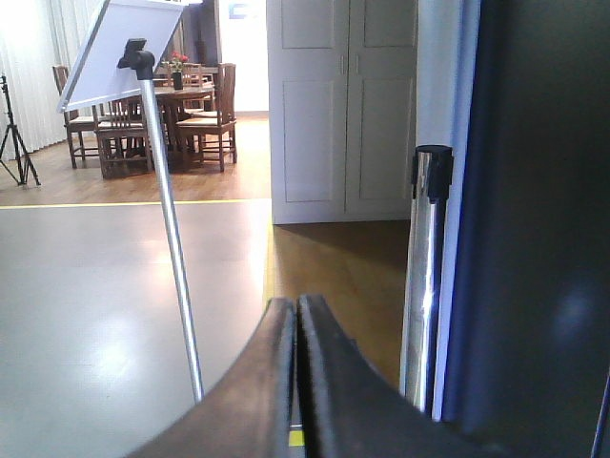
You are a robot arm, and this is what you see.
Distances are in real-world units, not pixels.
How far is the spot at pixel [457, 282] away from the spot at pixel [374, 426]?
118.1 cm.
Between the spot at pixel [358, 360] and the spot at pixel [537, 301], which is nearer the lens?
The spot at pixel [358, 360].
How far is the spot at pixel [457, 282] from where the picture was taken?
116.9 cm.
